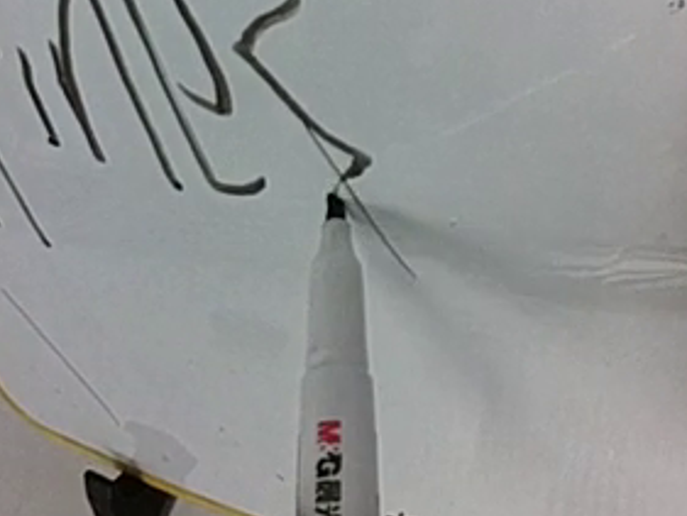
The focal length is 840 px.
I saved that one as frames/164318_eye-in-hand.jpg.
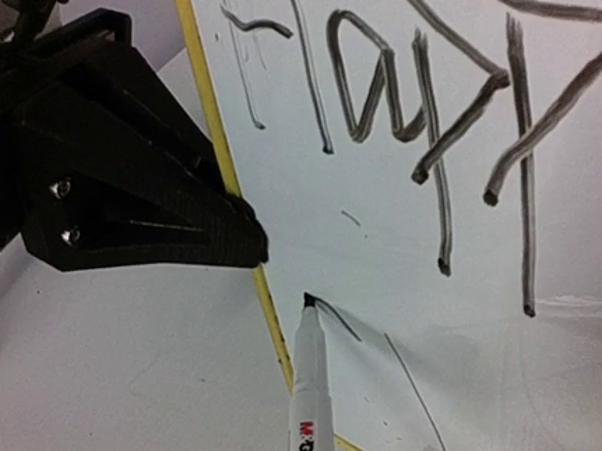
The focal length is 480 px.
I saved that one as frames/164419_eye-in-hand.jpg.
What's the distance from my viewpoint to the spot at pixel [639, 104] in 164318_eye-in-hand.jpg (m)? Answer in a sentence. The camera sees the spot at pixel [639, 104] in 164318_eye-in-hand.jpg at a depth of 0.102 metres.
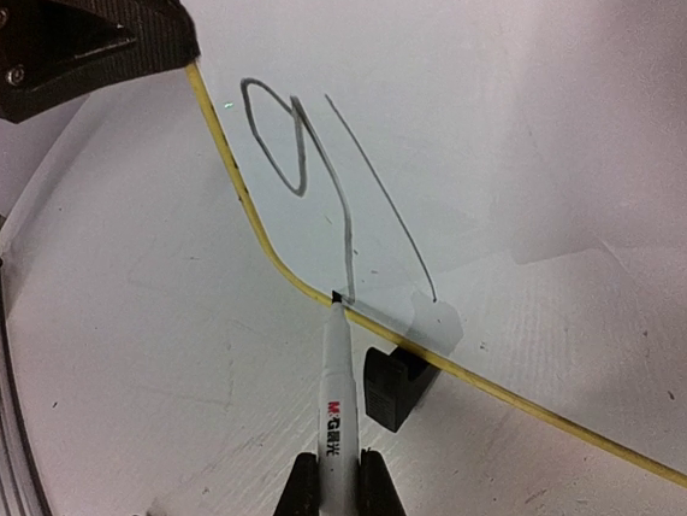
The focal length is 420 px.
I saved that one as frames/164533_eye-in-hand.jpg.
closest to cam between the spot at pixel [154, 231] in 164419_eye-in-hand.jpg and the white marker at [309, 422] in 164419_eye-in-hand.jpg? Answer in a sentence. Of the two, the spot at pixel [154, 231] in 164419_eye-in-hand.jpg and the white marker at [309, 422] in 164419_eye-in-hand.jpg, the one nearest the camera is the white marker at [309, 422] in 164419_eye-in-hand.jpg.
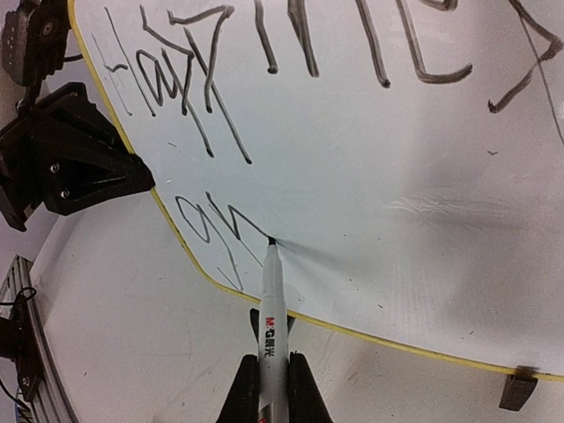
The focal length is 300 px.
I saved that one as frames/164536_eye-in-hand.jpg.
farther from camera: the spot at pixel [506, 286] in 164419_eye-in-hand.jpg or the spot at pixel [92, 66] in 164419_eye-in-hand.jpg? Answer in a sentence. Of the spot at pixel [506, 286] in 164419_eye-in-hand.jpg and the spot at pixel [92, 66] in 164419_eye-in-hand.jpg, the more remote from the camera is the spot at pixel [92, 66] in 164419_eye-in-hand.jpg.
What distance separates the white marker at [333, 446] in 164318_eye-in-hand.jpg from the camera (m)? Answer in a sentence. The range from the camera to the white marker at [333, 446] in 164318_eye-in-hand.jpg is 0.105 metres.
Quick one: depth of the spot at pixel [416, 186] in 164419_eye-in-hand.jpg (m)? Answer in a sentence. Seen from the camera, the spot at pixel [416, 186] in 164419_eye-in-hand.jpg lies at a depth of 0.089 metres.
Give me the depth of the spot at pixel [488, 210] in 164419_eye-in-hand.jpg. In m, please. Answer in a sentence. Measured from the camera, the spot at pixel [488, 210] in 164419_eye-in-hand.jpg is 0.080 metres away.
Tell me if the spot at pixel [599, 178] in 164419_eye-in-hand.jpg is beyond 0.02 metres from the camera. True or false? true
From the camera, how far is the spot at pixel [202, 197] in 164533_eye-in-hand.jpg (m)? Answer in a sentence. By my estimate, the spot at pixel [202, 197] in 164533_eye-in-hand.jpg is 0.232 metres from the camera.
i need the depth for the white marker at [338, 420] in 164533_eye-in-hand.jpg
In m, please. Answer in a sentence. The white marker at [338, 420] in 164533_eye-in-hand.jpg appears at a camera distance of 0.098 metres.
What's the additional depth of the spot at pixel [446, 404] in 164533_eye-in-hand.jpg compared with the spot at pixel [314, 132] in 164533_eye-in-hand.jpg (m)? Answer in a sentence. The depth of the spot at pixel [446, 404] in 164533_eye-in-hand.jpg exceeds that of the spot at pixel [314, 132] in 164533_eye-in-hand.jpg by 0.049 metres.
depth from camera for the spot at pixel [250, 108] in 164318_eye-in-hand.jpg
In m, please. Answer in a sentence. The spot at pixel [250, 108] in 164318_eye-in-hand.jpg is at a depth of 0.135 metres.
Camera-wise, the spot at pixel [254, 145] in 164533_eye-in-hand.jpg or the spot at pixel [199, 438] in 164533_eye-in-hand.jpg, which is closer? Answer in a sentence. In the depth comparison of the spot at pixel [254, 145] in 164533_eye-in-hand.jpg and the spot at pixel [199, 438] in 164533_eye-in-hand.jpg, the closer one is the spot at pixel [254, 145] in 164533_eye-in-hand.jpg.
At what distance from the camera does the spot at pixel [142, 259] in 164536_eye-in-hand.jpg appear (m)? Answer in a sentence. Relative to the camera, the spot at pixel [142, 259] in 164536_eye-in-hand.jpg sits at a depth of 0.301 metres.
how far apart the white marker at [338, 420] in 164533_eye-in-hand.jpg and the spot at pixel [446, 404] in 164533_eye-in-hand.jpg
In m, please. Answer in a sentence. Going straight from the white marker at [338, 420] in 164533_eye-in-hand.jpg to the spot at pixel [446, 404] in 164533_eye-in-hand.jpg covers 0.055 metres.
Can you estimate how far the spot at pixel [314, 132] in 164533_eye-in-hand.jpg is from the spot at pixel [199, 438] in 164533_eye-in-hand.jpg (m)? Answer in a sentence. A straight line from the spot at pixel [199, 438] in 164533_eye-in-hand.jpg to the spot at pixel [314, 132] in 164533_eye-in-hand.jpg would be 0.153 metres long.
